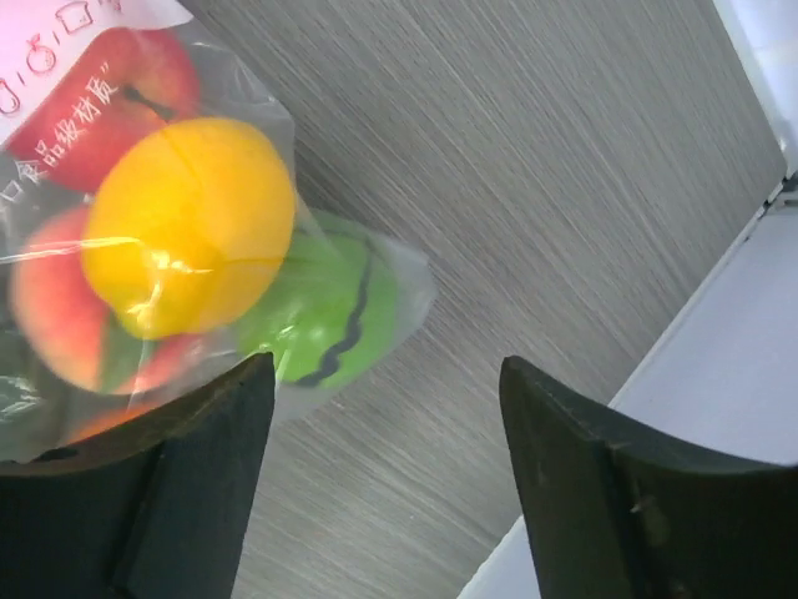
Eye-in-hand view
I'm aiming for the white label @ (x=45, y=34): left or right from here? left
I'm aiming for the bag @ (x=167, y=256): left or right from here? left
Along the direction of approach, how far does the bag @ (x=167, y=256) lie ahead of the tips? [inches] 1.0 in
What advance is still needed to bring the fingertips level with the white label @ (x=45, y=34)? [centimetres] 8.1 cm
